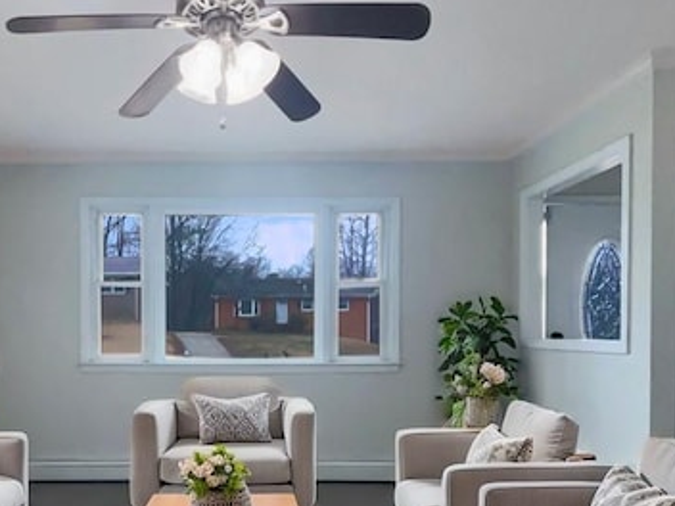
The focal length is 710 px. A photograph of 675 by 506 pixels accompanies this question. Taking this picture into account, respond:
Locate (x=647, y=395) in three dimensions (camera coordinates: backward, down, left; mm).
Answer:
(-3778, 744, -1570)

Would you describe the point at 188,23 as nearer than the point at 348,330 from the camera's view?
Yes

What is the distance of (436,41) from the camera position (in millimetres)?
3571

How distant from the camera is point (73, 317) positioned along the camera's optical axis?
18.2 ft

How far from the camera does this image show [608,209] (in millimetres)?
6303

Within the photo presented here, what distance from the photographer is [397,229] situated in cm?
589

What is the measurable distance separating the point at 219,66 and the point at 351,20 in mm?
493

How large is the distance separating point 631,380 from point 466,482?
1.58 m

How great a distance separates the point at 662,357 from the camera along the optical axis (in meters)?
3.76

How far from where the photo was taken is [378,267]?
5.96 m

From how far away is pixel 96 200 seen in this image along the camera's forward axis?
5668mm

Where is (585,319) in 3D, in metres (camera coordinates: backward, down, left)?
(-5.85, 0.54, -1.94)

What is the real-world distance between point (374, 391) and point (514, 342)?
3.79 feet

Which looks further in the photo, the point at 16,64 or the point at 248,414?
the point at 248,414

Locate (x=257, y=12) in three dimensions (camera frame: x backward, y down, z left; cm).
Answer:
(-245, -79, 27)

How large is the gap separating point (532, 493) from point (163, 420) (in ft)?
8.13

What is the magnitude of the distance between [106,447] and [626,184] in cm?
412

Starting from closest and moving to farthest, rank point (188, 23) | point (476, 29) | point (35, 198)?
point (188, 23) < point (476, 29) < point (35, 198)

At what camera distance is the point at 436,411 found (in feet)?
18.9

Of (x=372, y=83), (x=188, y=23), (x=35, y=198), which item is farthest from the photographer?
(x=35, y=198)

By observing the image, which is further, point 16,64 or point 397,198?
point 397,198

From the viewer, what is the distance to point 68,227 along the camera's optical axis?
18.4ft

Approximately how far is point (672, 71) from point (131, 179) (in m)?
3.79
